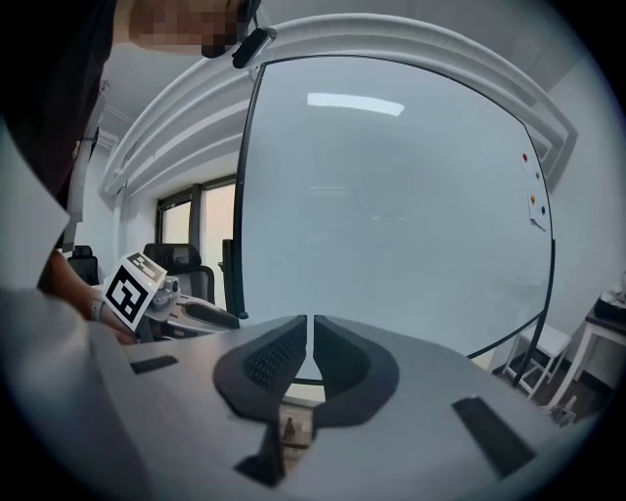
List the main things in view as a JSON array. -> ["whiteboard", "gripper", "person", "black-and-white square marker", "office chair", "window", "magnets", "white stool", "table"]
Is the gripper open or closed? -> The gripper looks closed or very nearly closed, with its two black fingertips almost meeting.
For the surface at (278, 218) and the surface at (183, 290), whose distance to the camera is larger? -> surface at (183, 290)
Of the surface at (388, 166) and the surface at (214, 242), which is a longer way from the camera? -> surface at (214, 242)
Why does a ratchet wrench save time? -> It turns the fastener in one direction and swings back freely, so you needn't lift it off and reposition it after each stroke.
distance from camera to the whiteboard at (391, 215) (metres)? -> 0.258
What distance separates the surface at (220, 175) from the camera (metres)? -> 1.157
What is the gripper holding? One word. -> Nothing
